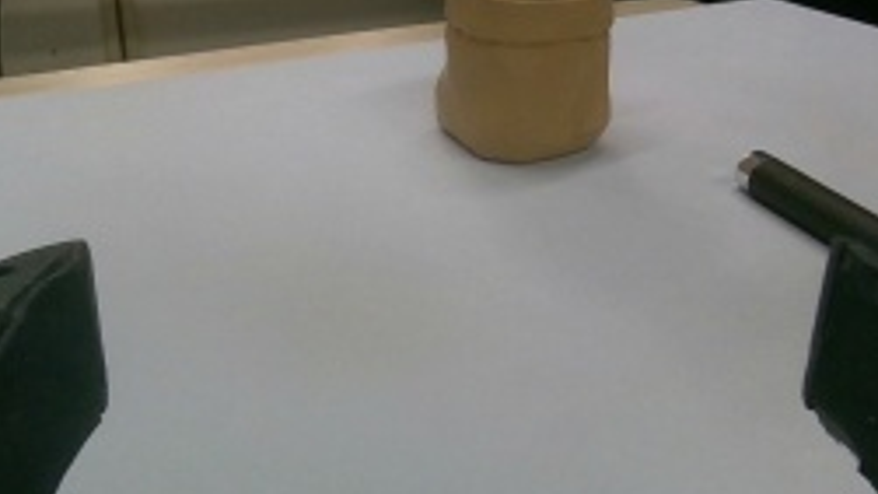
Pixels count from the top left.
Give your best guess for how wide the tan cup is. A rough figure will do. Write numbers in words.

Seven centimetres.

